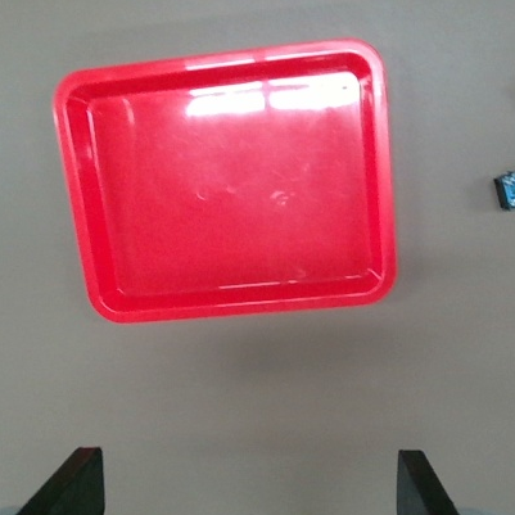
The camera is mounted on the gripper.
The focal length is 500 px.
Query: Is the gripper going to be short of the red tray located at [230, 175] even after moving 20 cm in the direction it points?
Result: Yes
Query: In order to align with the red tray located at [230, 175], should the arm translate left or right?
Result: Should be left.
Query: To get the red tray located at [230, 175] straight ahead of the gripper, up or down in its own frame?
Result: Move up.
